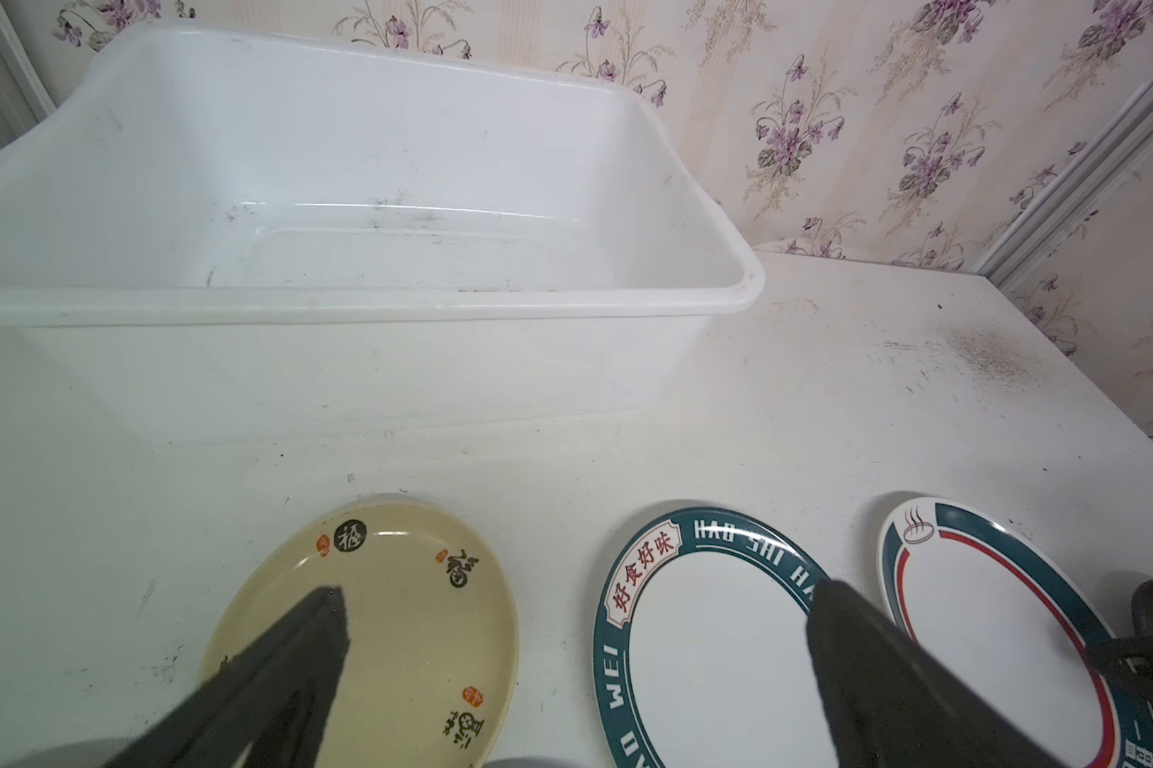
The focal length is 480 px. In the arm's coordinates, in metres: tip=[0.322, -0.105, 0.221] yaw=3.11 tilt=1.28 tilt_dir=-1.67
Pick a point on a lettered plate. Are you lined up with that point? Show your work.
Lettered plate: at (705, 682)
Going straight down, the gripper lands at: (498, 766)
Gap right in the image ~ 0.115 m
Gap up in the image ~ 0.037 m
Image right, in the arm's axes = (cos(yaw), sin(yaw)) = (cos(3.11), sin(3.11)) = (-1.000, 0.032)
Image up, in the arm's axes = (-sin(yaw), cos(yaw)) = (-0.032, -1.000)
Move = gap right * image right + gap up * image up = 0.115 * (-1.000, 0.032) + 0.037 * (-0.032, -1.000) = (-0.116, -0.033) m
Target = tip + move = (0.322, -0.105) + (-0.116, -0.033) = (0.206, -0.138) m
Distance to move = sqrt((-0.116)**2 + (-0.033)**2) = 0.121 m
Lined up (within 0.02 m)? 0.121 >= 0.02, so no
